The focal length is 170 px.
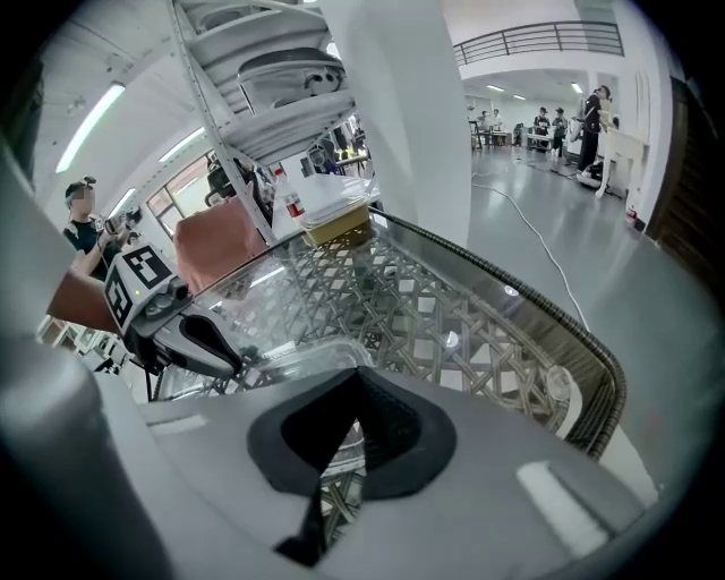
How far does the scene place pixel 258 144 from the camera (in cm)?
68.2

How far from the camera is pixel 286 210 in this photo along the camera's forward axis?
0.943 metres

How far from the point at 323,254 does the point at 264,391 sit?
31.8cm

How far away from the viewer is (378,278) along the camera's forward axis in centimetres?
26.1

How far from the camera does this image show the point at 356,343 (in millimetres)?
194

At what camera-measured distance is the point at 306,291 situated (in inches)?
11.38

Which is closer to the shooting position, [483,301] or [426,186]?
[483,301]

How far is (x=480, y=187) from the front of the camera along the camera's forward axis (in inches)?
49.96

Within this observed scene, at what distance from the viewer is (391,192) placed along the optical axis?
1.698ft

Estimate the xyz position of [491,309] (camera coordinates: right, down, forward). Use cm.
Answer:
(14.7, 2.7, 16.4)

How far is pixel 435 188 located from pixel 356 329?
457mm

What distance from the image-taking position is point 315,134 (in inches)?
40.48

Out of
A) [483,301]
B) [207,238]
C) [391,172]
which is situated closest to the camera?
[483,301]

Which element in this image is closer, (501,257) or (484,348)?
(484,348)

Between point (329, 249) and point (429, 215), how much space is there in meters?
0.329

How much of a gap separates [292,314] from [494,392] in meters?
0.272

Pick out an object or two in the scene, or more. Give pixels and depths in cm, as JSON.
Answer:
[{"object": "tub", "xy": [337, 224], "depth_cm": 36.5}, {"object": "container", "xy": [297, 360], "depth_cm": 19.8}]

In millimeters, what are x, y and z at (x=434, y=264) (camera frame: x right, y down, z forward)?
(111, -31, 242)
